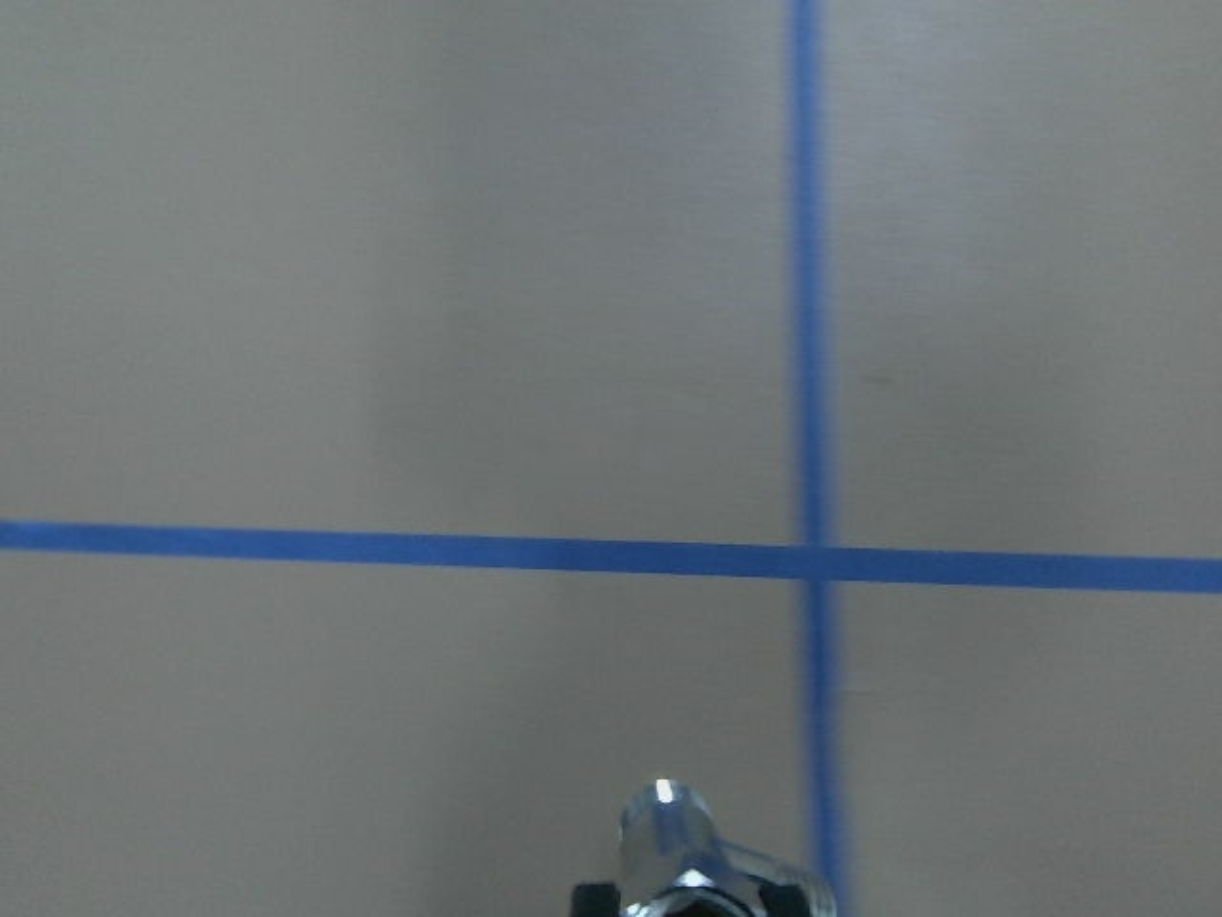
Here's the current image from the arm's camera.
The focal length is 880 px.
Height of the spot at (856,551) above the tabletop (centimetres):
0.0
